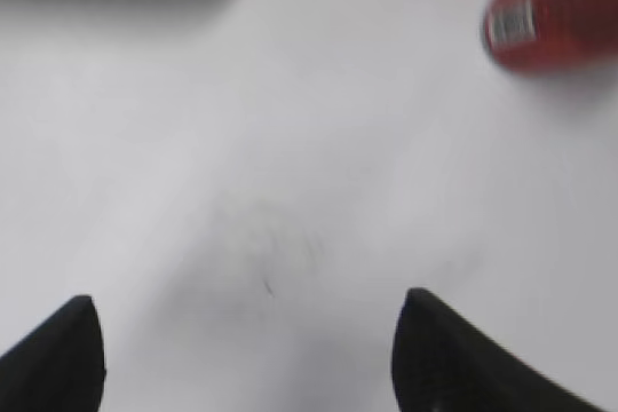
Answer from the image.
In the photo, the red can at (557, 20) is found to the right of the gripper.
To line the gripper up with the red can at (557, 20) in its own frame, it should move 12.4 cm right and 5.3 cm up.
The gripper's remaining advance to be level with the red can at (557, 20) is 13.5 cm.
